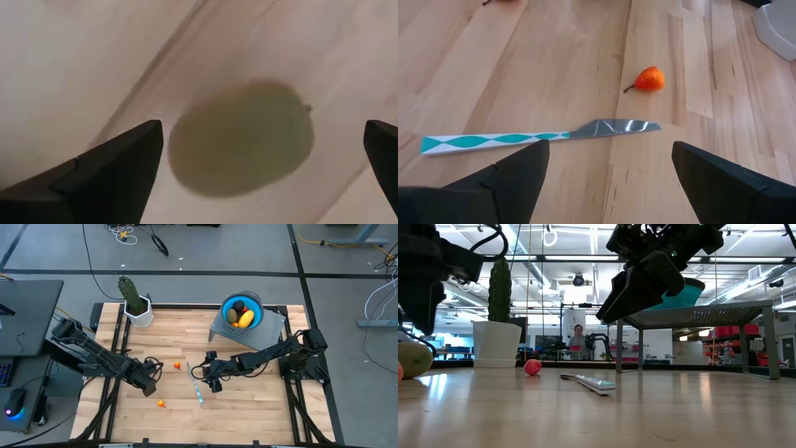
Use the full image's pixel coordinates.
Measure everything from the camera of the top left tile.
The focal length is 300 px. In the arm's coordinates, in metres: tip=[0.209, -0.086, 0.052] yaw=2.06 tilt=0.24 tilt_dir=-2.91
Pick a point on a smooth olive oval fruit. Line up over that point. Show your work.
Smooth olive oval fruit: at (241, 137)
Going straight down, the gripper lands at: (249, 104)
Offset right in the image ≈ -0.004 m
Offset up in the image ≈ -0.020 m
Image right, in the arm's axes = (cos(yaw), sin(yaw)) = (cos(2.06), sin(2.06)) = (-0.470, 0.883)
Image up, in the arm's axes = (-sin(yaw), cos(yaw)) = (-0.883, -0.470)
Move = offset right × image right + offset up × image up = -0.004 × (-0.470, 0.883) + (-0.020) × (-0.883, -0.470) = (0.020, 0.006) m
Goal = tip + move = (0.209, -0.086) + (0.020, 0.006) = (0.229, -0.080) m
Distance to move = √(0.020² + 0.006²) = 0.021 m
Lined up before the move (within 0.02 m)? 0.021 ≥ 0.02, so no
